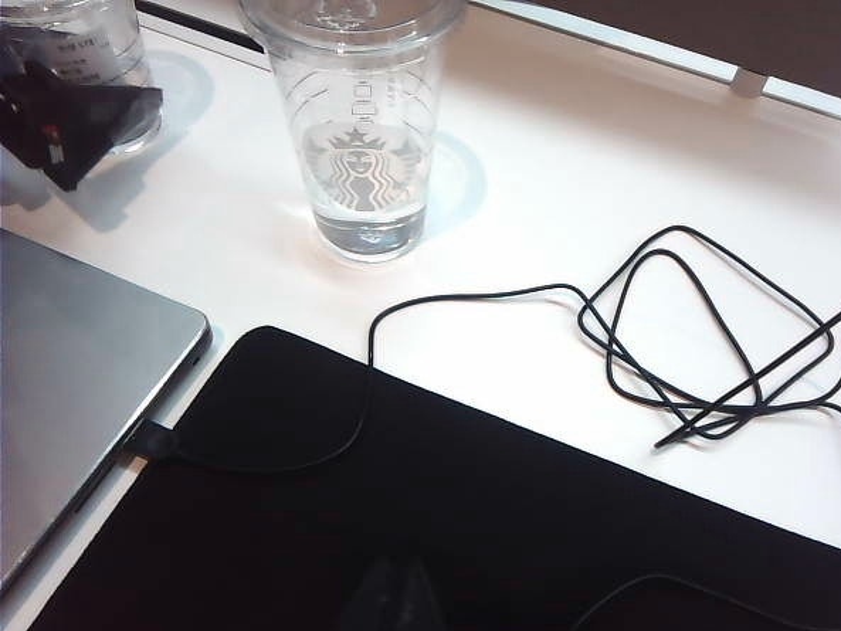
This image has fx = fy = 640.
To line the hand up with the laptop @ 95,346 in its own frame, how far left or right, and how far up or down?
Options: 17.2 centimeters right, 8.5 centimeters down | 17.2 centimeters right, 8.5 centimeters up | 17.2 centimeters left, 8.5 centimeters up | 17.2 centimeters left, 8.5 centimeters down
17.2 centimeters left, 8.5 centimeters down
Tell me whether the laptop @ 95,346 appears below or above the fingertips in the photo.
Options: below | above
above
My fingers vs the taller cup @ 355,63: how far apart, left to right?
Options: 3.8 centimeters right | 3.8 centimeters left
3.8 centimeters left
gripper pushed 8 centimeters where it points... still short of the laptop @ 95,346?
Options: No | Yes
Yes
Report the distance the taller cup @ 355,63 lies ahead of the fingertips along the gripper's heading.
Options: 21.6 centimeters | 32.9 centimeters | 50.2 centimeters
21.6 centimeters
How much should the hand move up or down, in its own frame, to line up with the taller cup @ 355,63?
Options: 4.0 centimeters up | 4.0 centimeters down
4.0 centimeters up
